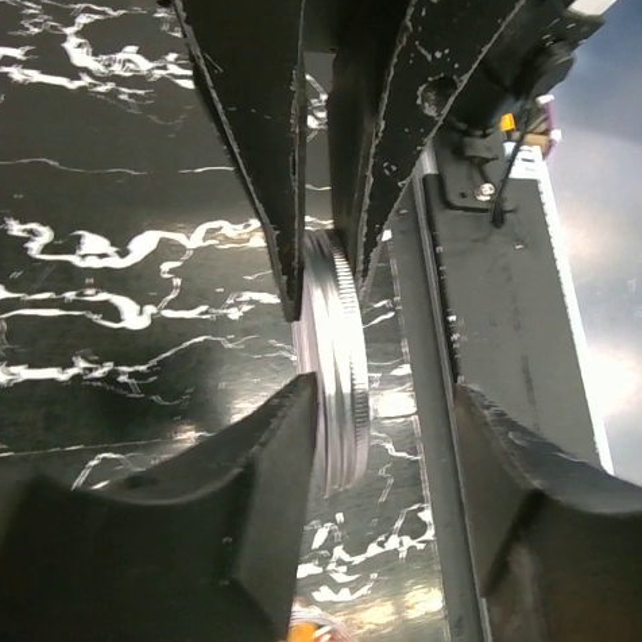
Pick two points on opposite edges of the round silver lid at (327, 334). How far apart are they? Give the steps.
True size ≈ 7.3 cm
Edge pixels: (314, 231), (348, 486)
Apparent size = √((348 − 314)² + (486 − 231)²) = 257 px
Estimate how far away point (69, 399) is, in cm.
29.0
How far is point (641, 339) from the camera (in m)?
0.485
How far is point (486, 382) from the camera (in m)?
0.403
